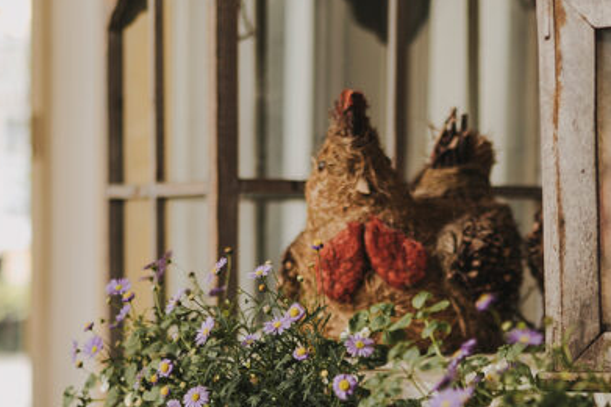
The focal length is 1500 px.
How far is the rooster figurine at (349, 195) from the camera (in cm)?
143.4
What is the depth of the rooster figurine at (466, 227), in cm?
147.7
